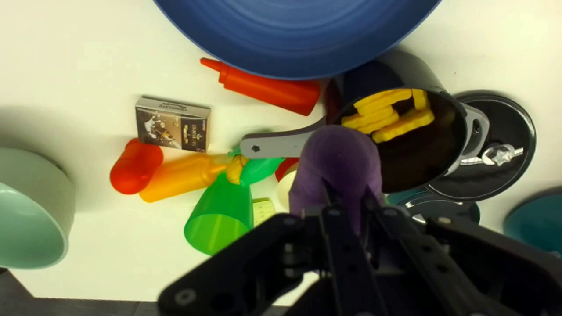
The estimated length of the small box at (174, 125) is 0.08 meters.
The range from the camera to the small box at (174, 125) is 0.34 meters.
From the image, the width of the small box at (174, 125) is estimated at 0.05 meters.
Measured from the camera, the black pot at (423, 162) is 0.31 meters away.
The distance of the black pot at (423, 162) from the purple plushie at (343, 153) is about 0.19 meters.
